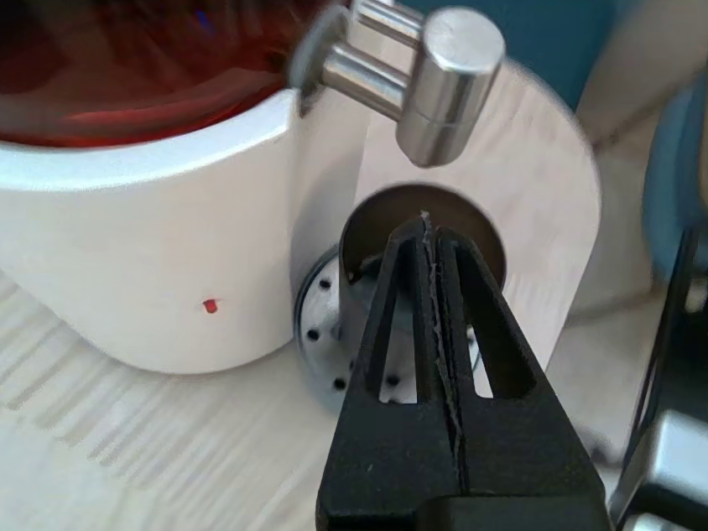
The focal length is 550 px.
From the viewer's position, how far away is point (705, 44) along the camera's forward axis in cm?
107.7

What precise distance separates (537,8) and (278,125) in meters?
1.03

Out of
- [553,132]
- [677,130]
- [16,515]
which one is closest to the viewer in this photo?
[16,515]

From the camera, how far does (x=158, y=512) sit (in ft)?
1.12

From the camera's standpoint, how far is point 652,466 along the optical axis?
41.7 centimetres

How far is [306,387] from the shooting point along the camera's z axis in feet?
1.25

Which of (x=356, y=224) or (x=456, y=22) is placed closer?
(x=456, y=22)

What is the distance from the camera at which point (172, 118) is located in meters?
0.16

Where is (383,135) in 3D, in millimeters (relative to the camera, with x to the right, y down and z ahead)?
(26, -112, 471)

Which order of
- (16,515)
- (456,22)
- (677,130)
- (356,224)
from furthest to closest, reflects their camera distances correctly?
(677,130) > (16,515) > (356,224) > (456,22)

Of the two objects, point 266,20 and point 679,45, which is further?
point 679,45

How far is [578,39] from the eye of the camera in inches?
39.54

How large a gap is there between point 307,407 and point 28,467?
174mm

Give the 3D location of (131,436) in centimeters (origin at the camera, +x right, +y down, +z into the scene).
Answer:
(-14.2, 11.0, 35.8)

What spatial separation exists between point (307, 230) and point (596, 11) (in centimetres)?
103.7

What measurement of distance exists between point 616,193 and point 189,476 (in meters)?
1.30

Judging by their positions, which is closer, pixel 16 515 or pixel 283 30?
pixel 283 30

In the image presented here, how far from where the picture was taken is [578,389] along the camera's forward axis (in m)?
1.15

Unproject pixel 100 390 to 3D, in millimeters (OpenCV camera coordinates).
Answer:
(-167, 82, 369)

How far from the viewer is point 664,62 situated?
1152mm

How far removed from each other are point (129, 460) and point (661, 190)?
0.94 m

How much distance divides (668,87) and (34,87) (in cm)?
134.0

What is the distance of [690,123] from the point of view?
2.995 feet
